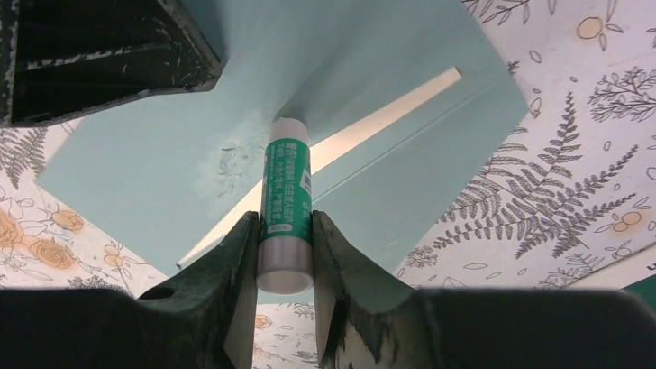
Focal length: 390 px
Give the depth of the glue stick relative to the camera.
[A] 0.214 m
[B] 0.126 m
[B] 0.126 m
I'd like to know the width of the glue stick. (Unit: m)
0.018 m
